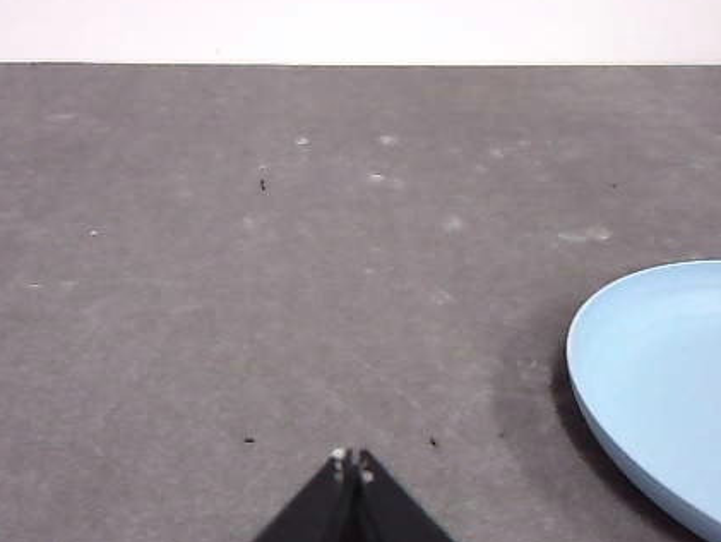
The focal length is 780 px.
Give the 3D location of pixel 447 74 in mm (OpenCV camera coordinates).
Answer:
(83, -187, 759)

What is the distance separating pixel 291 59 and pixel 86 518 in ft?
1.924

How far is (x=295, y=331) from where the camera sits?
1.220 feet

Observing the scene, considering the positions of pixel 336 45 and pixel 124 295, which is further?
pixel 336 45

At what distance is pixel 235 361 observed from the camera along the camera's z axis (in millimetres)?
350

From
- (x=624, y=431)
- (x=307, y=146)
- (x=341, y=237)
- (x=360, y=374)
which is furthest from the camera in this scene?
(x=307, y=146)

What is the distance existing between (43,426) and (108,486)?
4.7 cm

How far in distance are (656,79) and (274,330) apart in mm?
546

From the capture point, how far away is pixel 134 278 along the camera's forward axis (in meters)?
0.409

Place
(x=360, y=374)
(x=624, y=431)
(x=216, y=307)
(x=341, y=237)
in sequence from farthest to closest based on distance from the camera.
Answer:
1. (x=341, y=237)
2. (x=216, y=307)
3. (x=360, y=374)
4. (x=624, y=431)

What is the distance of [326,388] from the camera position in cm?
33.4

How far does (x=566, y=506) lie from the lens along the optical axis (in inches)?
10.98

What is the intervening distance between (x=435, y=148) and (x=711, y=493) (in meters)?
0.361

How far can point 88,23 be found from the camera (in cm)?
74.1

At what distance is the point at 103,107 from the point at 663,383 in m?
0.496

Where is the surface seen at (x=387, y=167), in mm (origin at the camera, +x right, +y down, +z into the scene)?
(19, -73, 554)

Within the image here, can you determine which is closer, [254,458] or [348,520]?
[348,520]

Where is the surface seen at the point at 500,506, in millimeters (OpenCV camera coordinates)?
(51, 86, 278)

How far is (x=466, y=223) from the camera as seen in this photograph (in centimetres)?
48.1

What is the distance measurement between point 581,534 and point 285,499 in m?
0.105

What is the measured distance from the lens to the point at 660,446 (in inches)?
11.87

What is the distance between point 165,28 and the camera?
2.462 ft

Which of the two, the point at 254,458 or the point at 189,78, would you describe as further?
the point at 189,78
